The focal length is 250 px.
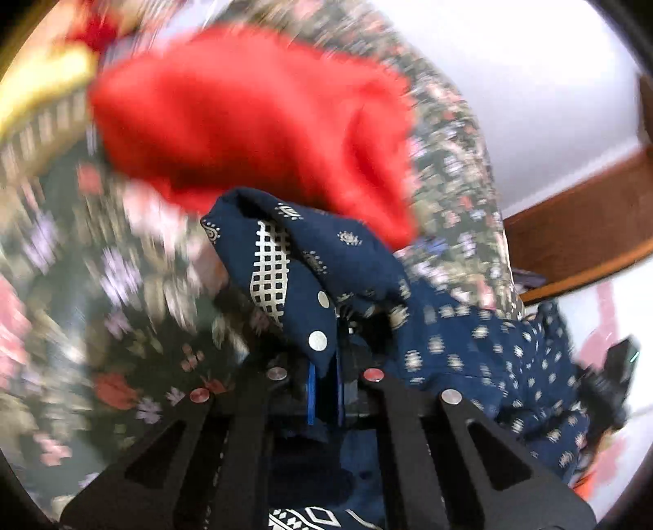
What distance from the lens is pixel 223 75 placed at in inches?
3.58

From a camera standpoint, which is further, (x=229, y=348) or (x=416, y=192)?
(x=416, y=192)

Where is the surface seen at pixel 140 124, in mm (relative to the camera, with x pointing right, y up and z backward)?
(-95, 71, -87)

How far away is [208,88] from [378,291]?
12.9 centimetres

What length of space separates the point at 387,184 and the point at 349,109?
0.212 ft

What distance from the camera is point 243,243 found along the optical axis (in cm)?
8.8

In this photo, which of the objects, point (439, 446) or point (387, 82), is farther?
point (387, 82)

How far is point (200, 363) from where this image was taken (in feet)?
0.40

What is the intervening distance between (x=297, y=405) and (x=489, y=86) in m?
1.66

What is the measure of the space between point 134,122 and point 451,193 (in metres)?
0.29

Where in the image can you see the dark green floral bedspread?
[102,285]

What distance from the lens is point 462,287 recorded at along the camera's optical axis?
19.9 cm

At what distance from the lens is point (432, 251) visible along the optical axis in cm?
19.9

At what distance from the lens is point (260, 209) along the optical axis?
93mm

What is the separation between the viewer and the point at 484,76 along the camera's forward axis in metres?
0.89

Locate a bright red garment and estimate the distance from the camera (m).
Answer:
[253,118], 0.103 m

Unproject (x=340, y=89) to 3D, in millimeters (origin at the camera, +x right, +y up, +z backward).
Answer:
(11, 132, -157)

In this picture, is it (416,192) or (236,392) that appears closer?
(236,392)

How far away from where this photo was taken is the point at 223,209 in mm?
92
